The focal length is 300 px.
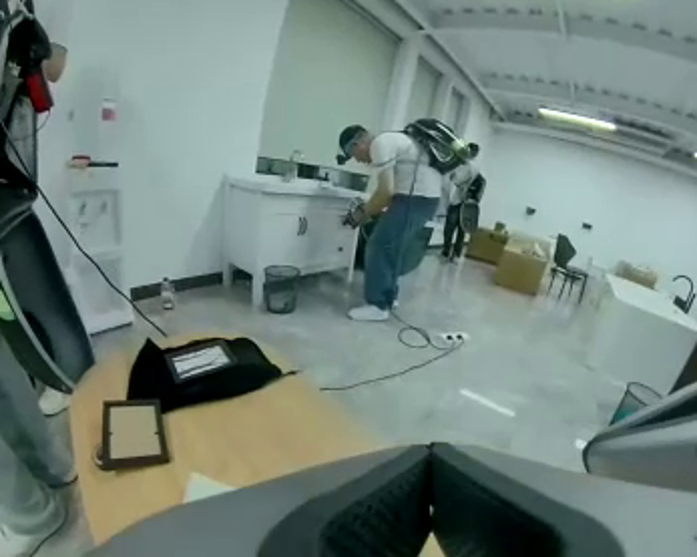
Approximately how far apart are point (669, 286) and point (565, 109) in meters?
3.33

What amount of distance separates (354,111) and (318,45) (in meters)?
0.73

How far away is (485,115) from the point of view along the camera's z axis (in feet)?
14.54

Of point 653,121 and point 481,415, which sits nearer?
point 481,415

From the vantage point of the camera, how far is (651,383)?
1325mm

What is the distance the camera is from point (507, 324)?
2.27 meters

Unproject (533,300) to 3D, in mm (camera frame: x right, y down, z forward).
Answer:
(2078, 231, 2992)

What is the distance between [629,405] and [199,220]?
2.76m

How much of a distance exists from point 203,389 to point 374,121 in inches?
125.75

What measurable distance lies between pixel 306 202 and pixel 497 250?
3331mm

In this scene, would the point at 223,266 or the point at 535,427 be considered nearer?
the point at 535,427

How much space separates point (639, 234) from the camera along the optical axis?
10.999 ft

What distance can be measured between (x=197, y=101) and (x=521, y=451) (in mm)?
2555

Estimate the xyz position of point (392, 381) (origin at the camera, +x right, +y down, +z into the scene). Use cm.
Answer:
(20.7, 51.3, 145.0)

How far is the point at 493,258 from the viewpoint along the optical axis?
14.073 ft

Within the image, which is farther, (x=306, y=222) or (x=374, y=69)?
(x=374, y=69)

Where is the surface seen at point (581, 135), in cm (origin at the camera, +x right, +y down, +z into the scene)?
(353.3, -240.7, 366.7)

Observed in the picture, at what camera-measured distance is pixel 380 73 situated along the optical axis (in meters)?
2.94

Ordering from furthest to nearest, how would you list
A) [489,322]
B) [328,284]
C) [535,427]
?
[328,284]
[489,322]
[535,427]

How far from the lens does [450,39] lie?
118.97 inches

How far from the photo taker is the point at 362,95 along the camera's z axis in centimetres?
288.6

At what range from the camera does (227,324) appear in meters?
1.78

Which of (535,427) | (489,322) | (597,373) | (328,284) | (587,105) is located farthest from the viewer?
(587,105)
